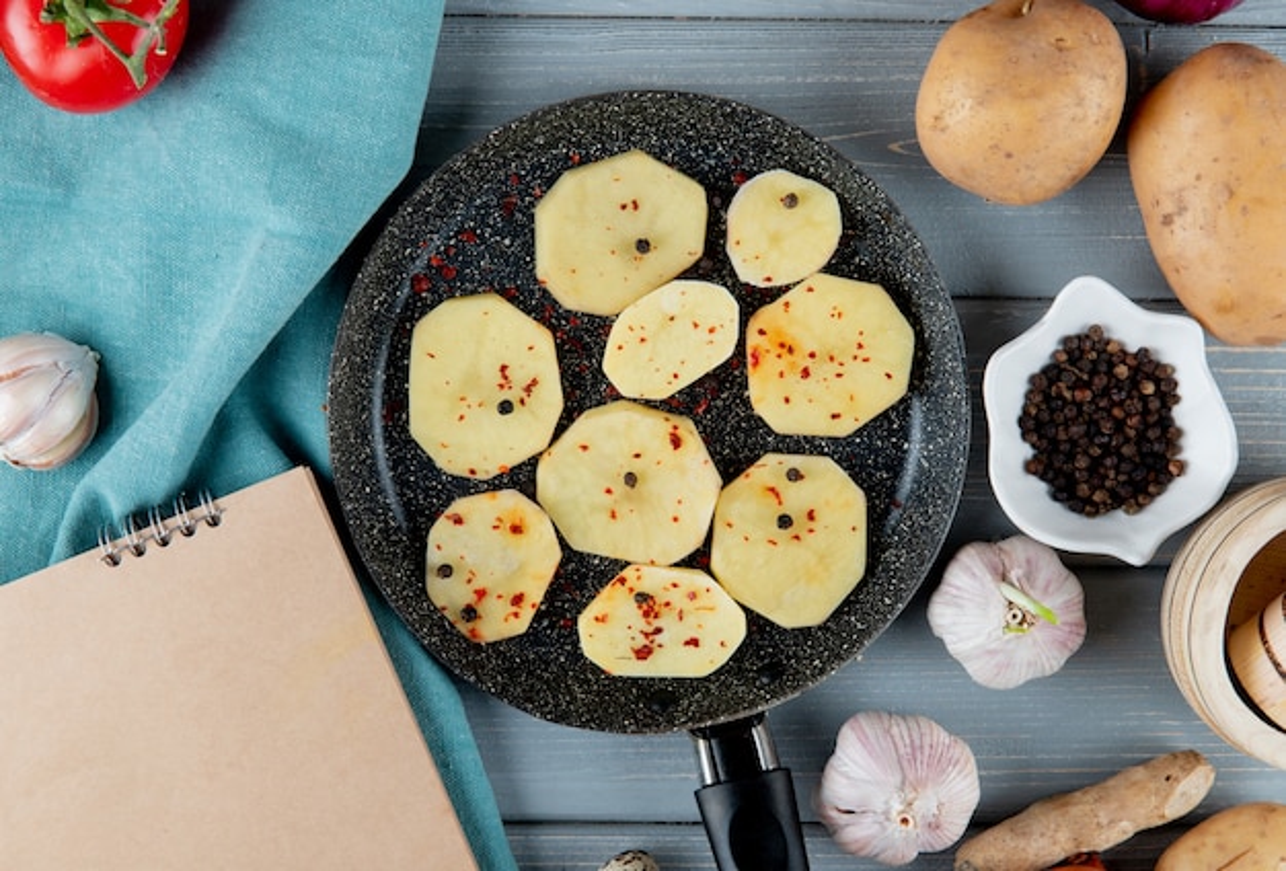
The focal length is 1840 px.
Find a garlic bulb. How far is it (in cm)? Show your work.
Pixel: (1009, 611)
Opposite edges: (937, 588), (1083, 637)
Apparent size = sqrt((1083 - 937)^2 + (637 - 588)^2) = 154 px
Physical size ≈ 5.2 cm
Distance from the camera = focal length * physical size / apparent size = 1840 * 5.2 / 154 = 62.1 cm
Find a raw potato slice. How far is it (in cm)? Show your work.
Pixel: (629, 483)
Opposite edges: (539, 463), (713, 504)
Apparent size = sqrt((713 - 539)^2 + (504 - 463)^2) = 179 px
Physical size ≈ 6.0 cm
Distance from the camera = focal length * physical size / apparent size = 1840 * 6.0 / 179 = 61.7 cm
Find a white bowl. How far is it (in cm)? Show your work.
Pixel: (1188, 418)
Opposite edges: (1081, 278), (1137, 563)
Apparent size = sqrt((1137 - 1081)^2 + (563 - 278)^2) = 290 px
Physical size ≈ 9.7 cm
Distance from the camera = focal length * physical size / apparent size = 1840 * 9.7 / 290 = 61.5 cm
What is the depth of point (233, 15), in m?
0.597
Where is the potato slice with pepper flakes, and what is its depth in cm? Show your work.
Pixel: (481, 385)
Opposite edges: (475, 294), (487, 477)
Apparent size = sqrt((487 - 475)^2 + (477 - 294)^2) = 183 px
Physical size ≈ 6.1 cm
Distance from the camera = focal length * physical size / apparent size = 1840 * 6.1 / 183 = 61.3 cm
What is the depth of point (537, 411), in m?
0.615
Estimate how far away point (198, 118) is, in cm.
60.1
